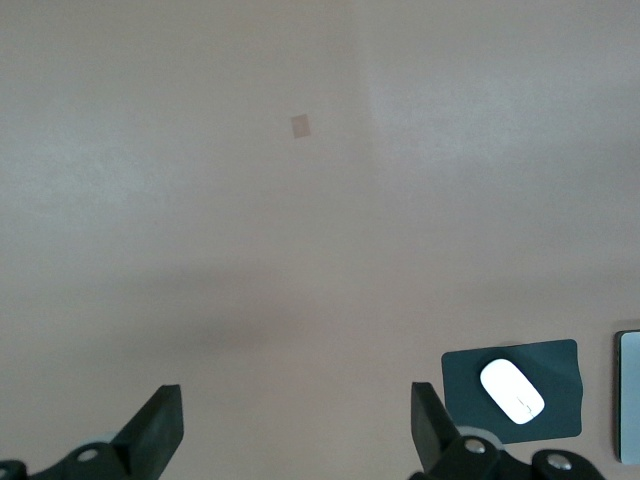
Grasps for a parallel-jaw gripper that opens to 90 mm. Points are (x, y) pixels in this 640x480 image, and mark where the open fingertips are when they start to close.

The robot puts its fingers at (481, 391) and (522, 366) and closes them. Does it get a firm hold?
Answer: Yes

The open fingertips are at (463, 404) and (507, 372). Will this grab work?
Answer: No

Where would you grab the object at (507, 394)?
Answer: [[487, 402], [528, 371]]

